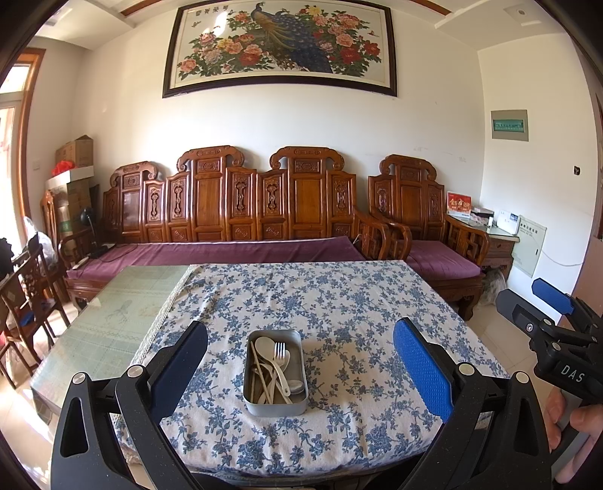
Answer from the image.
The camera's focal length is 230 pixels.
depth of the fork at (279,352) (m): 0.50
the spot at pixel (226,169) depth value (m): 1.52
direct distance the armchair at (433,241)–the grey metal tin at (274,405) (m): 1.75
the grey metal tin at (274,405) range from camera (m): 0.35
